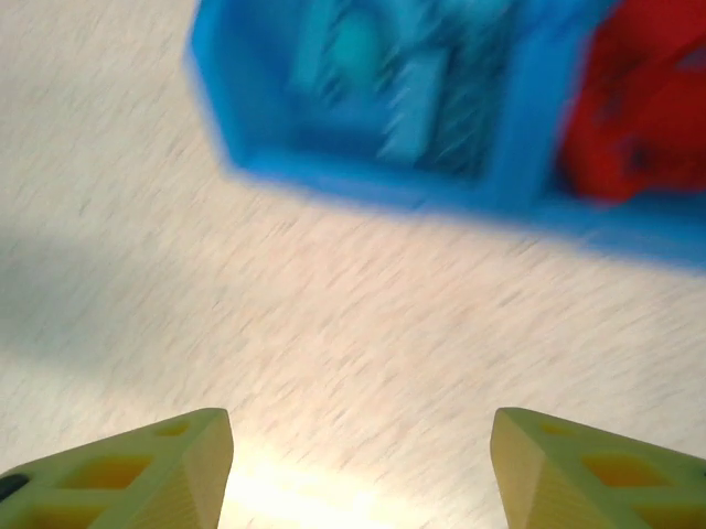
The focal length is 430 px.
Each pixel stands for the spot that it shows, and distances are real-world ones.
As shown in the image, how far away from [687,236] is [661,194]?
0.062m

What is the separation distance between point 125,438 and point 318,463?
22.0 centimetres

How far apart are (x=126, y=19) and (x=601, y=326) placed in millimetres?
409

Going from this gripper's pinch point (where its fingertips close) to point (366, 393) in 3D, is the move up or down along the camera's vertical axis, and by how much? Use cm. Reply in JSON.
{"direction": "down", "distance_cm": 4.4}

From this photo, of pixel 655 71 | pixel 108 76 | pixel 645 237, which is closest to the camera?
pixel 645 237

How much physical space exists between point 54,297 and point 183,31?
0.742 ft

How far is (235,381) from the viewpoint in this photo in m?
0.290

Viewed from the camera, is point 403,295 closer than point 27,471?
No

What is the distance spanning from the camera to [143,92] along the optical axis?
32.9 centimetres

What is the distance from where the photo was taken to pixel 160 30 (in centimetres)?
33.2

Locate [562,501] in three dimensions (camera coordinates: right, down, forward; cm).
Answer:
(3.1, 3.5, 6.4)

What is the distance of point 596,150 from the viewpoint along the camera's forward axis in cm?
22.7

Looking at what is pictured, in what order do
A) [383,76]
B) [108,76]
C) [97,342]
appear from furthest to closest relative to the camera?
[108,76]
[97,342]
[383,76]

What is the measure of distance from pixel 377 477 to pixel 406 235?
0.499 feet

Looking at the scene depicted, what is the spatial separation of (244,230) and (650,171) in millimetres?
247

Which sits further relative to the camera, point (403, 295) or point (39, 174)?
point (39, 174)

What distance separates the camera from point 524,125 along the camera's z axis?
16.8cm

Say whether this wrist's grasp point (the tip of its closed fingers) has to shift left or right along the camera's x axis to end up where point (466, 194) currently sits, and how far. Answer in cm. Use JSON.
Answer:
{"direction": "right", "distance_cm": 5.4}

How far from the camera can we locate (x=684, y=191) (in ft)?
0.761

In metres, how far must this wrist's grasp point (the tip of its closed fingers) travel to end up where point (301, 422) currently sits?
0.199

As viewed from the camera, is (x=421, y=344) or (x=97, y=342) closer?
(x=421, y=344)

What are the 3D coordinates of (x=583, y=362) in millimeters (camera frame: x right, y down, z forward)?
(132, 54, 248)

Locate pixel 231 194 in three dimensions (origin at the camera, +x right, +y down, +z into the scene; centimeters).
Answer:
(-8.7, -5.3, 30.5)

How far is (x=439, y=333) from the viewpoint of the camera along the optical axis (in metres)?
0.266

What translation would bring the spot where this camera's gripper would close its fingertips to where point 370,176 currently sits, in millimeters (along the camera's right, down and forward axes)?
(7, -83, 135)

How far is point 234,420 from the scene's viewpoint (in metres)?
0.288

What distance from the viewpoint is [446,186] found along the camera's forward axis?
21.9 cm
